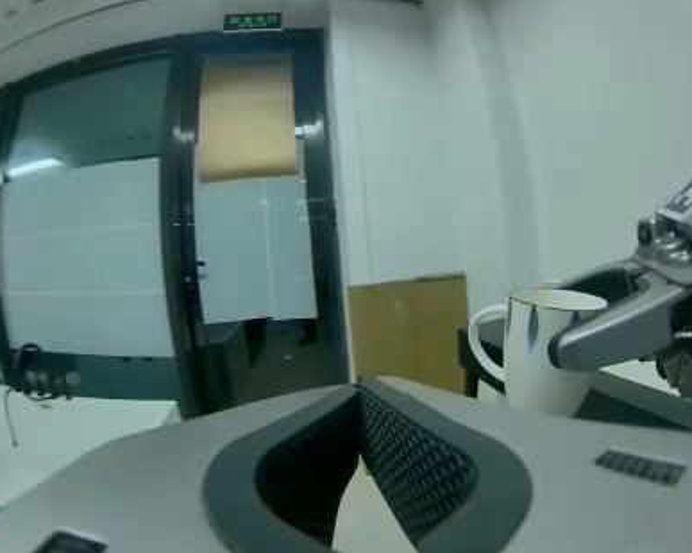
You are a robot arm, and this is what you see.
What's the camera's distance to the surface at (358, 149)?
Depth: 48.2in.
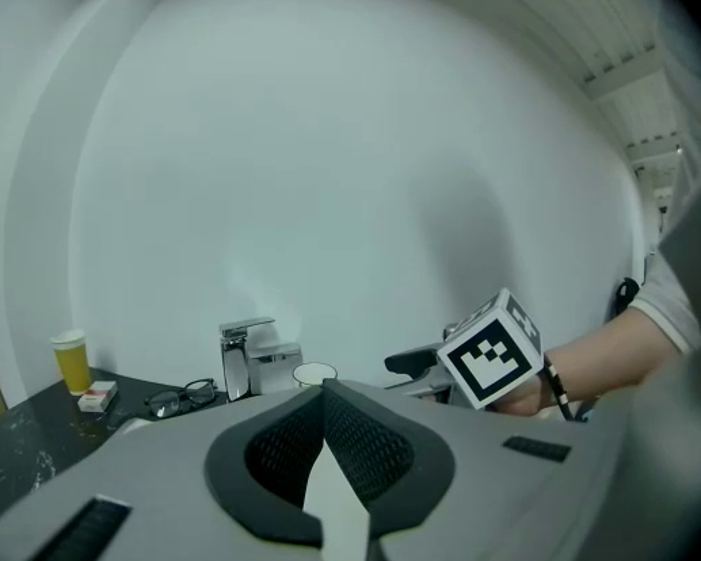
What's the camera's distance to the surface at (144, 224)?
Depth: 12.3in.
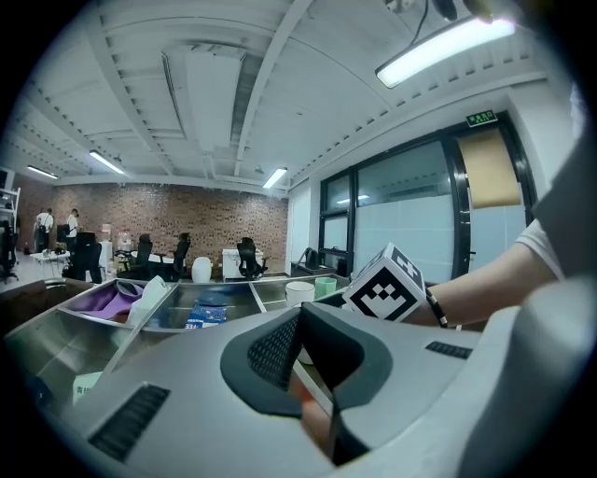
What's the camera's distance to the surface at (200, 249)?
Depth: 126.7in.
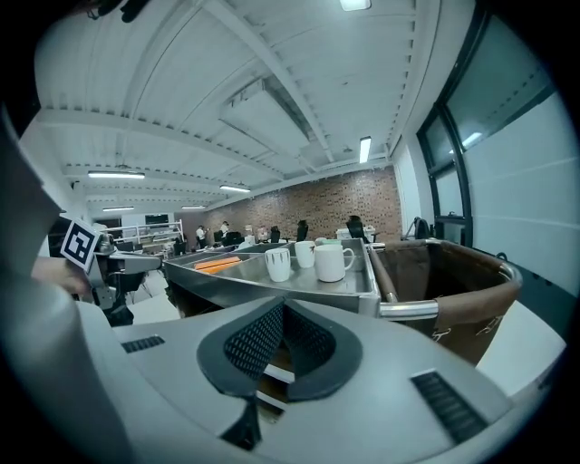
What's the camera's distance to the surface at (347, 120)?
Depth: 77.6in.
